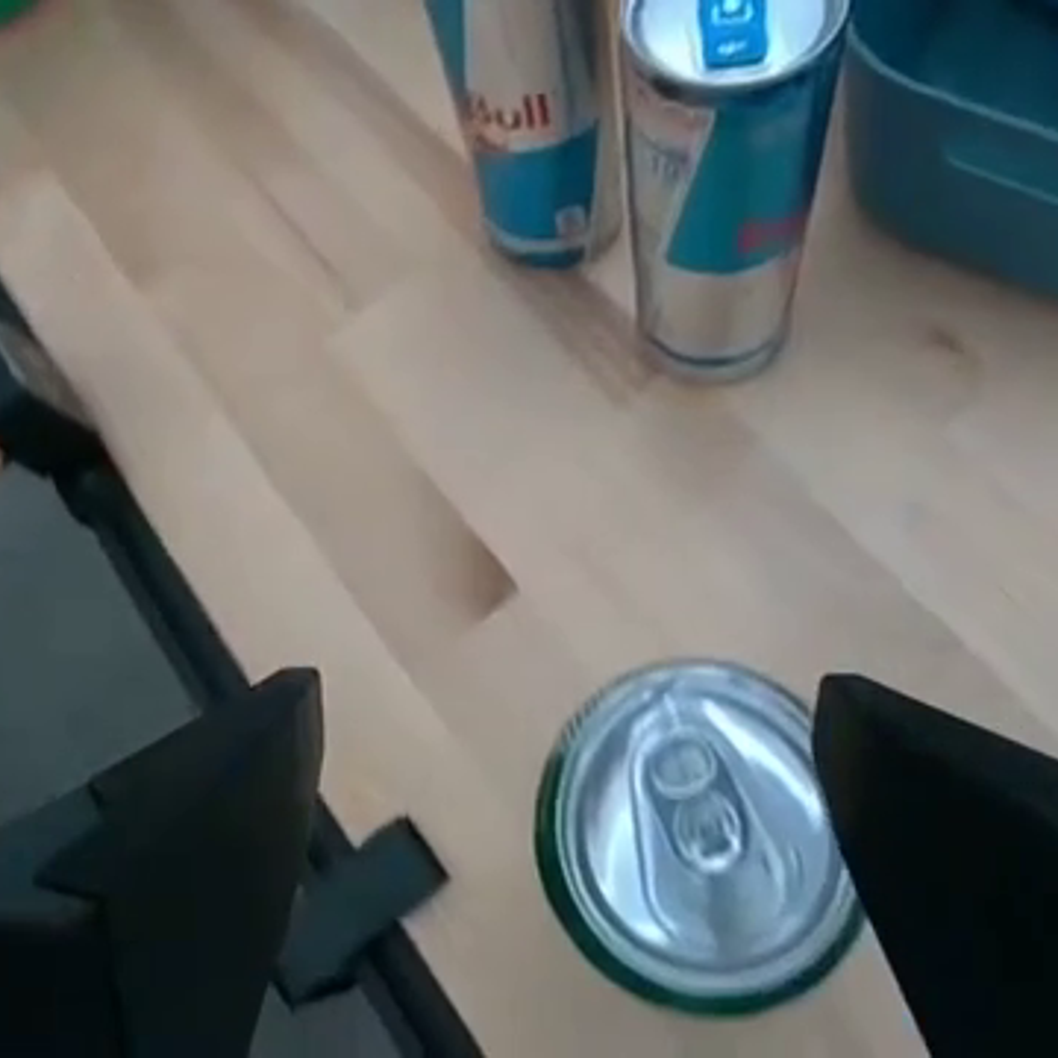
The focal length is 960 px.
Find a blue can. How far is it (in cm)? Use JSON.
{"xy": [730, 60], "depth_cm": 21.7}
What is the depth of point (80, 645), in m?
1.186
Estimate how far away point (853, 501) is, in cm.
30.8
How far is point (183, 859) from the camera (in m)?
0.068
